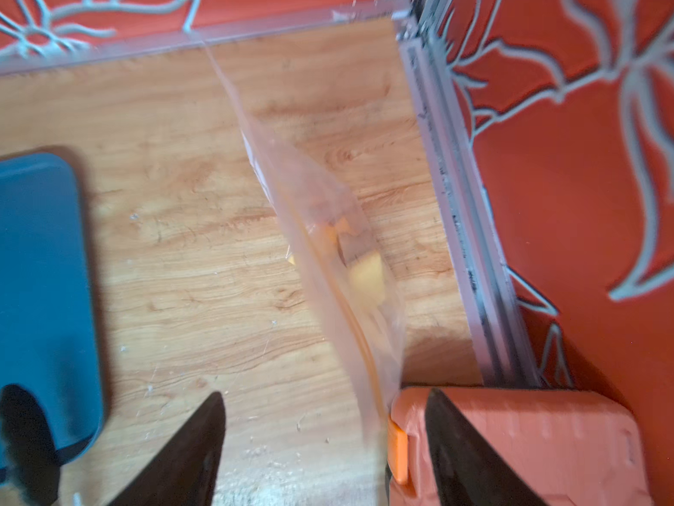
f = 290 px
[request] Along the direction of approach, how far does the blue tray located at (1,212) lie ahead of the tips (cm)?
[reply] 20.6 centimetres
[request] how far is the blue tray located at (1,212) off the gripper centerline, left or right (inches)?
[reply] left by 13.0 inches
